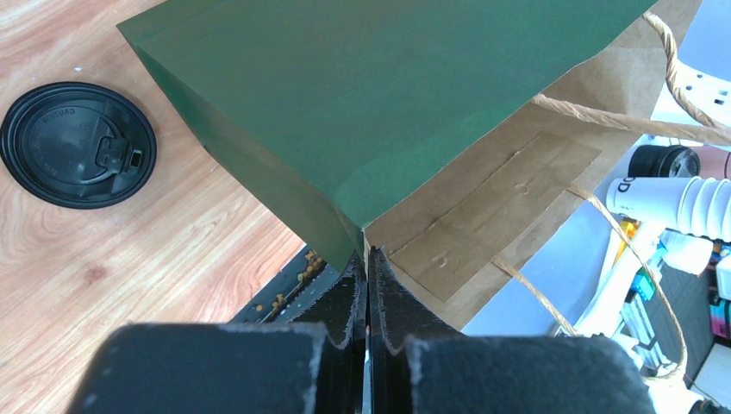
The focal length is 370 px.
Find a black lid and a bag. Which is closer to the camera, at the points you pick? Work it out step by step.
Black lid: at (77, 135), depth ~ 27.6 cm
Bag: at (341, 97), depth ~ 13.8 cm
Comparison: 13.8 < 27.6
Closer: bag
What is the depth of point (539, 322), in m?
0.618
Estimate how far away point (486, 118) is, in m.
0.127
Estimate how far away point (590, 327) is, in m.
0.669
